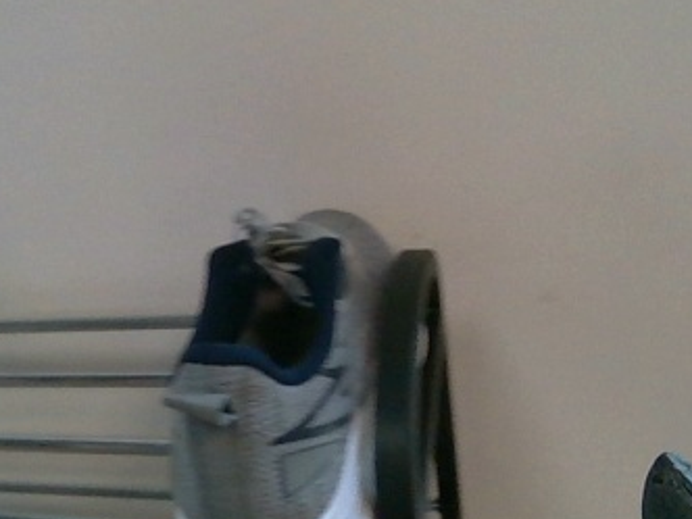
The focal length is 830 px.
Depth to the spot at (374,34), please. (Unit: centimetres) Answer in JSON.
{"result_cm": 45.7}

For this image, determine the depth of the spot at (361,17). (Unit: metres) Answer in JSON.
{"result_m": 0.453}

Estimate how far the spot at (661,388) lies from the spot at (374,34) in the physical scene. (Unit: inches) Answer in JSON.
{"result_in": 11.7}

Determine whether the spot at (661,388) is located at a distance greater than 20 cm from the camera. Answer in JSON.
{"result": true}

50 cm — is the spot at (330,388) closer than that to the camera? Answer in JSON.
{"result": true}

